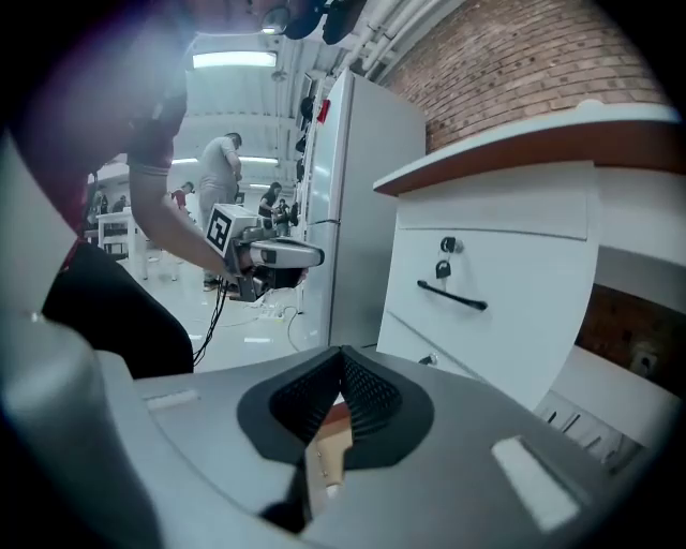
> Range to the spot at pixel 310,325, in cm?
92.9 cm
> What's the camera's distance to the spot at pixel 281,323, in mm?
1056 mm
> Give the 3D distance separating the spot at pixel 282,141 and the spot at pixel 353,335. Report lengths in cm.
435.5 cm
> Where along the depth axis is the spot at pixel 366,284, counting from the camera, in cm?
76.7 cm
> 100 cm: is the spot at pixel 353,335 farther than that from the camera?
nope
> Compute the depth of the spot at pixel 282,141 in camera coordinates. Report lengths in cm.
307.5 cm
